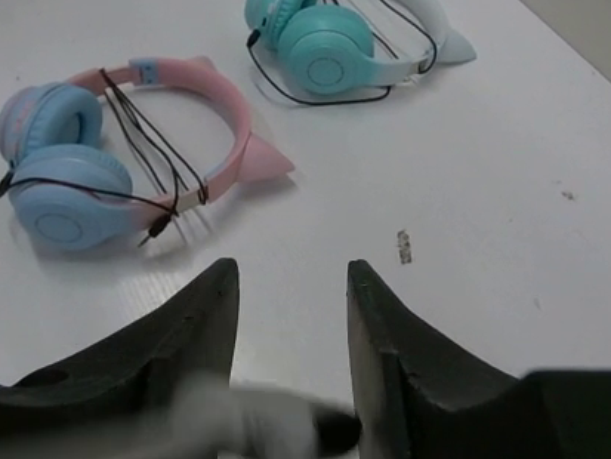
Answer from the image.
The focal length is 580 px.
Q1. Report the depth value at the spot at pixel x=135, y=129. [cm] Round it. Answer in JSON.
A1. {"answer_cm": 53}

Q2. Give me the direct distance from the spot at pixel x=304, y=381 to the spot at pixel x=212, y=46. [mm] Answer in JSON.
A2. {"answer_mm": 348}

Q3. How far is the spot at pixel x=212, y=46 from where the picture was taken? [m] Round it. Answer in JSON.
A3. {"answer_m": 0.58}

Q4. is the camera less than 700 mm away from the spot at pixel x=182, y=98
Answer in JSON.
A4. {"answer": true}

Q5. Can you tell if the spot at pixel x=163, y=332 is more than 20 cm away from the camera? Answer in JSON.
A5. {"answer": false}

